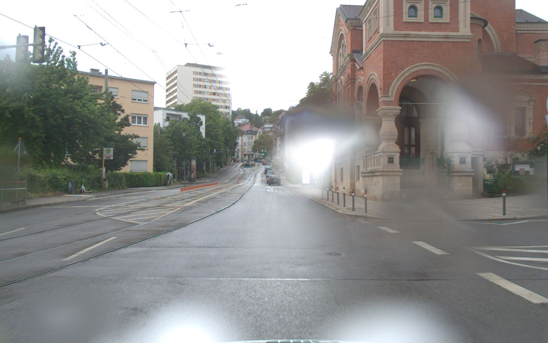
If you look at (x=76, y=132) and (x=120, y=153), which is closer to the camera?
(x=76, y=132)

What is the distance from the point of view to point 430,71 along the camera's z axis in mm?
23117

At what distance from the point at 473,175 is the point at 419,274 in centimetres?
2139

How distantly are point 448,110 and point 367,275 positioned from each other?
19.2 metres

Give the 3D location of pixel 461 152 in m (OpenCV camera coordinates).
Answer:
(8.93, -0.74, 22.44)

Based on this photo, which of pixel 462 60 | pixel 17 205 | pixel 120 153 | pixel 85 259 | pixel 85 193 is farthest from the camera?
pixel 120 153

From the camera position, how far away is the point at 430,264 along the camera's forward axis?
7.39 meters

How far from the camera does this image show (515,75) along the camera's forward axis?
89.7ft

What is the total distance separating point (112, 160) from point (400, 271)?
40.1 meters

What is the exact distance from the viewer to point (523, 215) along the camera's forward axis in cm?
1442

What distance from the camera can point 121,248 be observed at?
29.2 ft

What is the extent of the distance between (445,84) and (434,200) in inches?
239

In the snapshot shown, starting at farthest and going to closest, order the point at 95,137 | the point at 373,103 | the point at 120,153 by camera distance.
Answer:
the point at 120,153, the point at 95,137, the point at 373,103

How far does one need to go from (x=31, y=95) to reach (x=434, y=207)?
2811cm

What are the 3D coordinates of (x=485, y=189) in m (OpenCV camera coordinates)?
(10.75, 1.03, 23.97)

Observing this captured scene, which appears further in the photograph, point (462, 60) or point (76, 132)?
point (76, 132)

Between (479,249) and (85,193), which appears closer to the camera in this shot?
(479,249)

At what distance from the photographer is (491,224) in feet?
41.7

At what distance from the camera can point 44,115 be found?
119 ft

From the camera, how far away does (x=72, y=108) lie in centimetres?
3417

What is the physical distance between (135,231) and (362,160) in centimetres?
1979

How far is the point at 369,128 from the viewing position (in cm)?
2675

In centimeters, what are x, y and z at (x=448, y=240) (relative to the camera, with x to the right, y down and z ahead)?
(355, 143, 962)
